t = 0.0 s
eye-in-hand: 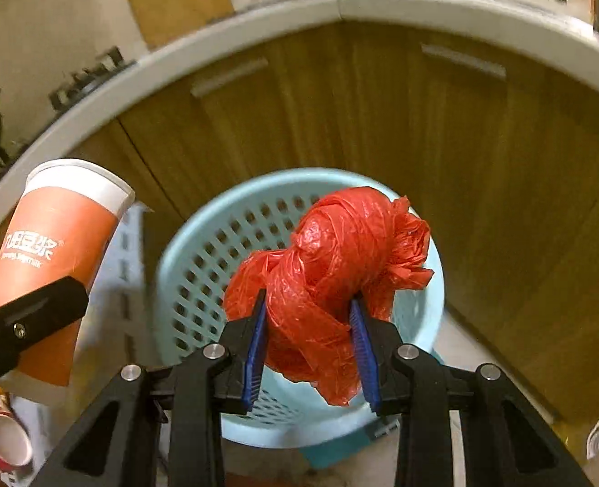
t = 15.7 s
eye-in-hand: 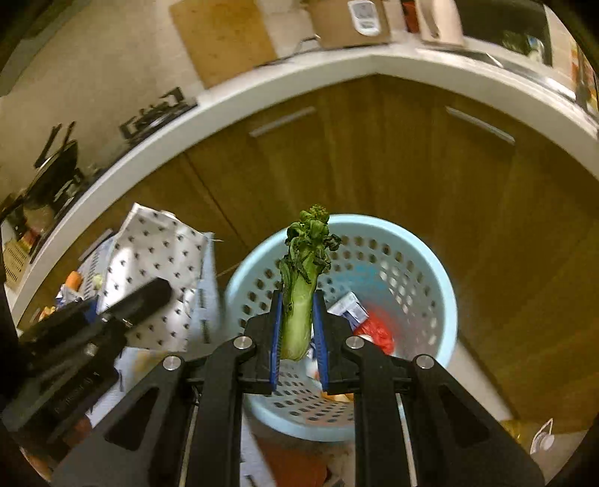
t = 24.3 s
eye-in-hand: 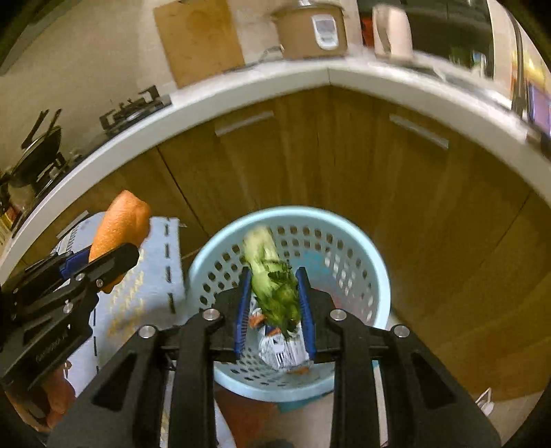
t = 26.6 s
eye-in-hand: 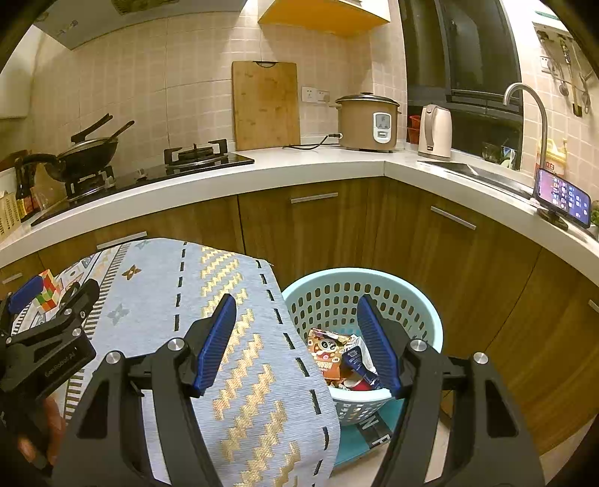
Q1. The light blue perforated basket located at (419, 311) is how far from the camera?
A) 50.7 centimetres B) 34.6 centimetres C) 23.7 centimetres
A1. B

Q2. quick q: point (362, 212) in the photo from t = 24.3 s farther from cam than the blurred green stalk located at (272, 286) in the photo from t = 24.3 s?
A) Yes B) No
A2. A

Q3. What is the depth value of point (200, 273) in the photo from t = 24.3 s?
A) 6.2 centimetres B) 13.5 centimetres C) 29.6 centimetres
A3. C

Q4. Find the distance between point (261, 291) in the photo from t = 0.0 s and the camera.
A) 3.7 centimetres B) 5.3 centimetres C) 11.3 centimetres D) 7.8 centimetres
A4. C

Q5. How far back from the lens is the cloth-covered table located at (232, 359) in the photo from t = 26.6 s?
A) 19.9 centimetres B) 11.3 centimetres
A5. A

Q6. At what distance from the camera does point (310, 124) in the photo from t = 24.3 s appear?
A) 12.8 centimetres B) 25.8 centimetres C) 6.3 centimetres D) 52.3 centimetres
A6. D

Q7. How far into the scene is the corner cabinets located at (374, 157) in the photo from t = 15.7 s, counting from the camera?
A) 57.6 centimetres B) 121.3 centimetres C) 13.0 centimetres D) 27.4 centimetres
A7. A

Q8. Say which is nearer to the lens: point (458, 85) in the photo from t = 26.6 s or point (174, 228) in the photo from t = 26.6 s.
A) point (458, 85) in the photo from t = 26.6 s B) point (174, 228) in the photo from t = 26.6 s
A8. B

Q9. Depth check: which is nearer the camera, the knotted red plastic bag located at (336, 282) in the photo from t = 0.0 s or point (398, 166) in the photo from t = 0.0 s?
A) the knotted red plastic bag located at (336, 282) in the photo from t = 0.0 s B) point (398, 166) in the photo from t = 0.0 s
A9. A

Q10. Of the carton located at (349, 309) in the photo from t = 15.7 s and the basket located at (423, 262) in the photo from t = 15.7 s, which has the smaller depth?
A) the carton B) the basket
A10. B

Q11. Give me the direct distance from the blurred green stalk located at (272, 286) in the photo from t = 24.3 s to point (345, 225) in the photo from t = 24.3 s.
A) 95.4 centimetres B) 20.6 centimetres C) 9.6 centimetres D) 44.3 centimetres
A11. B

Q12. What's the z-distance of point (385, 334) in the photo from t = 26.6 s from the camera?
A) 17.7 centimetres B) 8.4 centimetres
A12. B

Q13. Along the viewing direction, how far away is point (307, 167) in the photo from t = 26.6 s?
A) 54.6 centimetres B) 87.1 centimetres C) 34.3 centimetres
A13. A

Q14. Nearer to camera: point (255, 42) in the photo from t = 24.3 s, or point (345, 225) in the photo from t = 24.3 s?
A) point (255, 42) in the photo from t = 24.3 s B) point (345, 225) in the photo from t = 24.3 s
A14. B

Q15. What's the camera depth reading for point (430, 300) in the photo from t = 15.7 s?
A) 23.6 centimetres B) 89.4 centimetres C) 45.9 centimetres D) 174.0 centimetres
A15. A

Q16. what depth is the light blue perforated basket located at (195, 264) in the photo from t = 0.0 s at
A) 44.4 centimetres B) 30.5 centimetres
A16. B

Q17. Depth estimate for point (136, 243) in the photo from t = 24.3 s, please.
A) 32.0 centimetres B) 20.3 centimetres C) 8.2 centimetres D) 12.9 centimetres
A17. D

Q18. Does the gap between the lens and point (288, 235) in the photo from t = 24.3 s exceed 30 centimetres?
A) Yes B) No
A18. A

